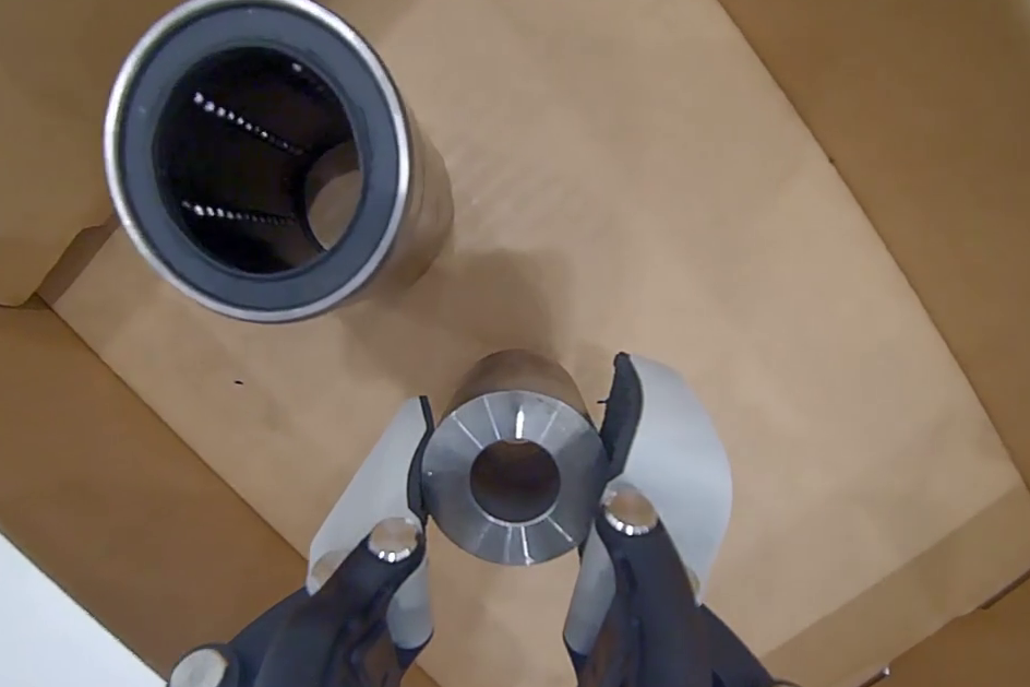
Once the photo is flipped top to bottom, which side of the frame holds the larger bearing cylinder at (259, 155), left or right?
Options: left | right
left
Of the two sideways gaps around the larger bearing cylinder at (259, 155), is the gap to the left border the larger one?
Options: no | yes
no
